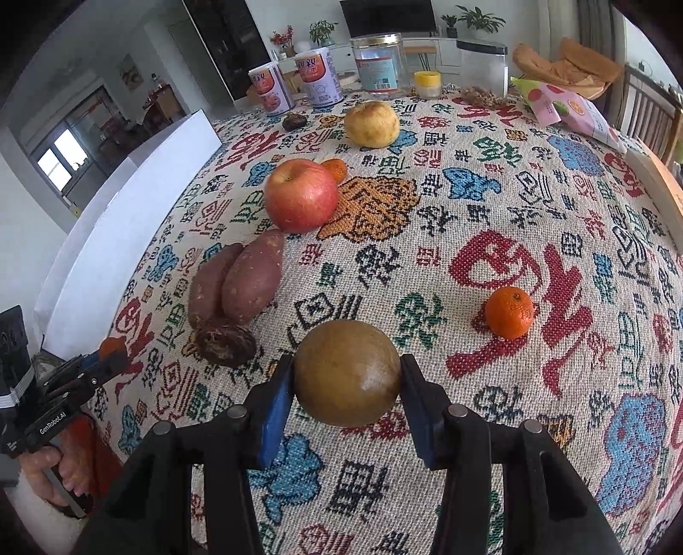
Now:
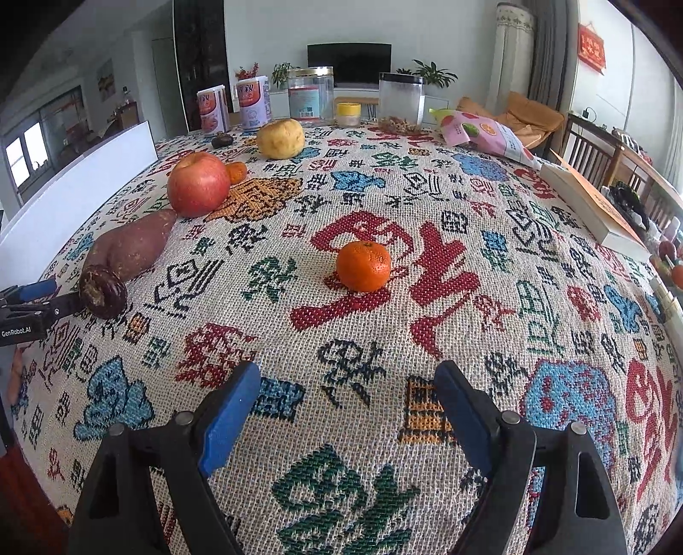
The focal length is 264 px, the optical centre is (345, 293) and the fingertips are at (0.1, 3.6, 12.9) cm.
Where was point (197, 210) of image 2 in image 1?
[308, 227]
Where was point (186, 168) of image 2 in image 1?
[287, 183]
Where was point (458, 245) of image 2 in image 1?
[575, 273]
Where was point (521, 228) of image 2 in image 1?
[624, 250]
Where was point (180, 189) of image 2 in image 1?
[286, 209]
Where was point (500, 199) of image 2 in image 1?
[602, 203]
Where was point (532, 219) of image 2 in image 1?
[631, 235]
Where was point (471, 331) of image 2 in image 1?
[583, 371]
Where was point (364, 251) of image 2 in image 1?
[515, 305]
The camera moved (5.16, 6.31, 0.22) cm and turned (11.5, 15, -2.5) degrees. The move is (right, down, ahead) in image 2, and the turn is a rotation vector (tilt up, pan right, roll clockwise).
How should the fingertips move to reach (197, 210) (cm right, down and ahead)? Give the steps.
Match in image 1: (308, 227)
Lens distortion: too large to triangulate
Depth ≈ 20.9 cm
Right of the camera ≈ -13.8 cm
Down from the camera ≈ -7.8 cm
Offset = (right, down, depth) - fingertips = (-13.8, -7.8, 20.9) - (0.1, 3.6, 12.9) = (-13.9, -11.4, 8.0) cm
Between the fingers? no
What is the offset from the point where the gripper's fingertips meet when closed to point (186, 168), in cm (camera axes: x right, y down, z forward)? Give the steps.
Match in image 1: (287, 183)
Lens distortion: too large to triangulate
Depth ≈ 18.7 cm
Right of the camera ≈ -14.4 cm
Down from the camera ≈ -11.4 cm
Offset = (right, down, depth) - fingertips = (-14.4, -11.4, 18.7) - (0.1, 3.6, 12.9) = (-14.5, -15.0, 5.8) cm
Between the fingers? no
